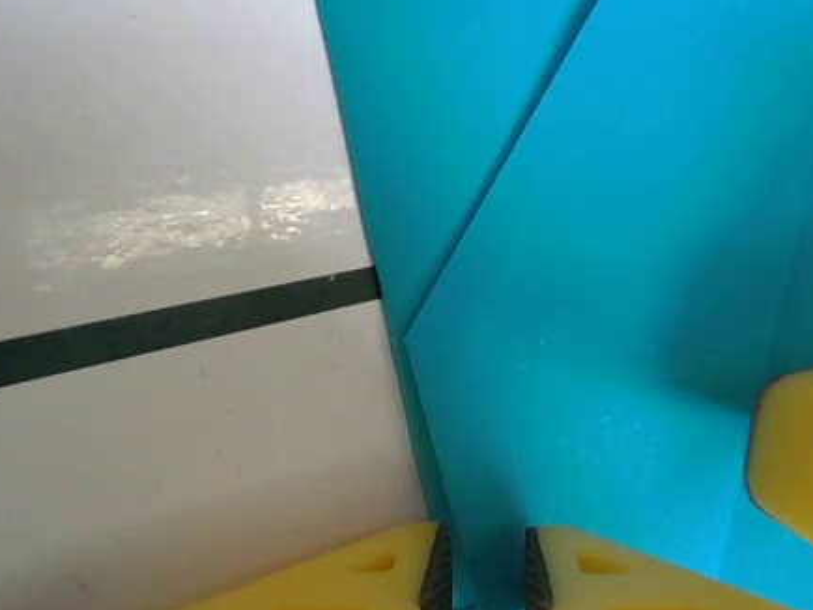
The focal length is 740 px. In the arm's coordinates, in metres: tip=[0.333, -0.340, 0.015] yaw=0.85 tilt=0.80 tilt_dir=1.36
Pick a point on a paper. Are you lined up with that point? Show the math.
Paper: pixel (668, 210)
Where the gripper would land if lowered straight down: (470, 549)
Gap right in the picture ≈ 0.041 m
Gap up in the picture ≈ 0.044 m
Picture right, in the arm's axes = (cos(yaw), sin(yaw)) = (cos(0.85), sin(0.85)) = (0.660, 0.751)
Picture up, in the arm's axes = (-sin(yaw), cos(yaw)) = (-0.751, 0.660)
Move = gap right × picture right + gap up × picture up = 0.041 × (0.660, 0.751) + 0.044 × (-0.751, 0.660) = (-0.006, 0.060) m
Target = tip + move = (0.333, -0.340) + (-0.006, 0.060) = (0.327, -0.280) m
Distance to move = √((-0.006)² + 0.060²) = 0.060 m
Lined up (within 0.02 m)? 0.060 ≥ 0.02, so no
